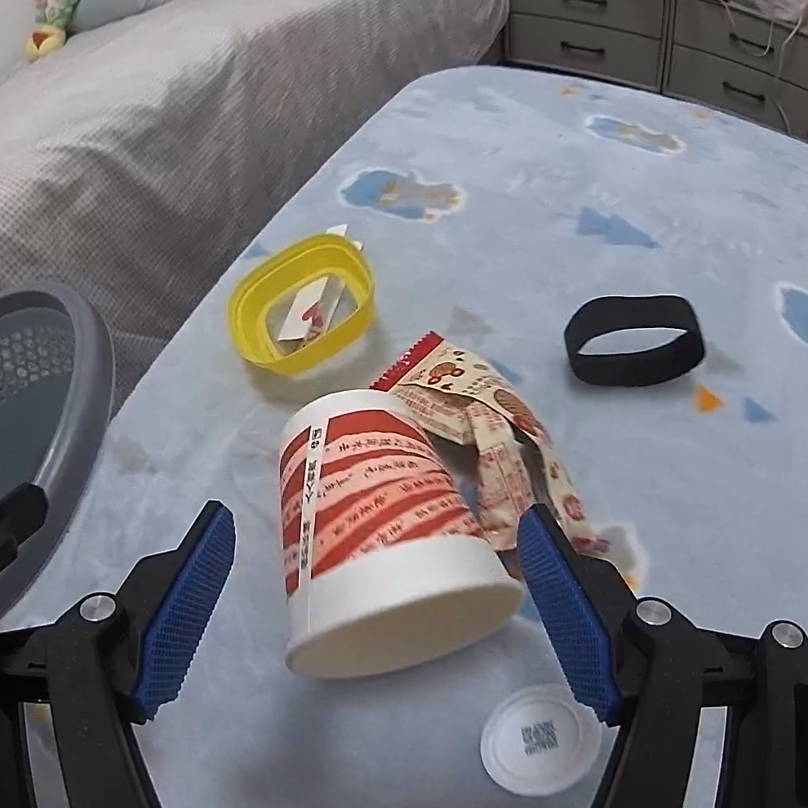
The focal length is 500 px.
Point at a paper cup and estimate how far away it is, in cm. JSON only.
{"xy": [397, 581], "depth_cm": 11.4}
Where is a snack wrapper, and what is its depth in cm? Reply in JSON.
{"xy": [450, 389], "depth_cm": 19.8}
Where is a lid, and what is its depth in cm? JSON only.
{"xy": [541, 739], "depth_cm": 13.4}
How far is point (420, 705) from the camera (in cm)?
14.9
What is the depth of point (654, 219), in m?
0.277
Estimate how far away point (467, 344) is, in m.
0.238
